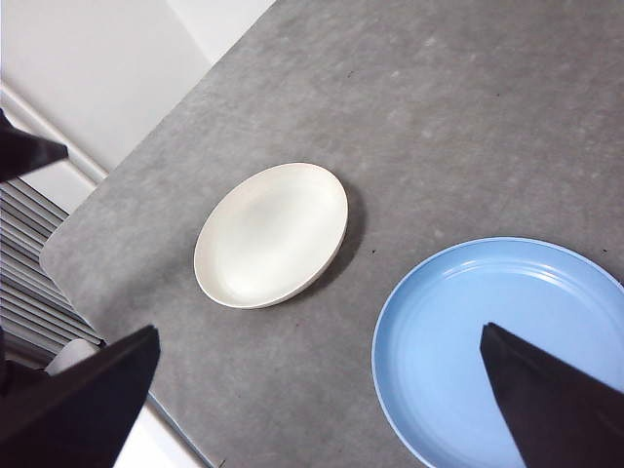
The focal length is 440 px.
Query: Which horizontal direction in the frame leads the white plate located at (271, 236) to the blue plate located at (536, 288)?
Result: Right
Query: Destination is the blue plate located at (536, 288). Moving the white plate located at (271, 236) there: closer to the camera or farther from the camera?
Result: Closer
